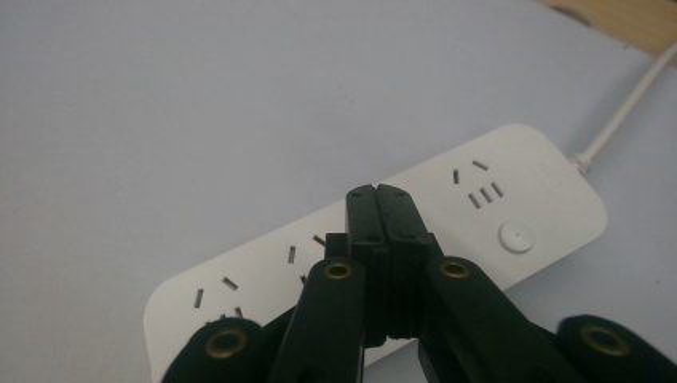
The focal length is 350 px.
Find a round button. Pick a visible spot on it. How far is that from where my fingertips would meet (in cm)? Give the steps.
Where the fingertips would meet: pixel (365, 211), depth ≈ 11.2 cm
Round button: pixel (514, 236), depth ≈ 15.0 cm
Forward = object depth - fingertip depth = 15.0 - 11.2 = 3.8 cm
Right of the fingertips ≈ 6.8 cm
Down from the fingertips ≈ 1.3 cm
Straight-line distance = √(forward² + right² + down²) = √(3.8² + 6.8² + 1.3²) = 7.9 cm
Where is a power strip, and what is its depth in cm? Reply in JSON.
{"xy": [527, 192], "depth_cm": 16.0}
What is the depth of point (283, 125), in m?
0.221
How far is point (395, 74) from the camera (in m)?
0.237
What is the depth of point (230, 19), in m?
0.266
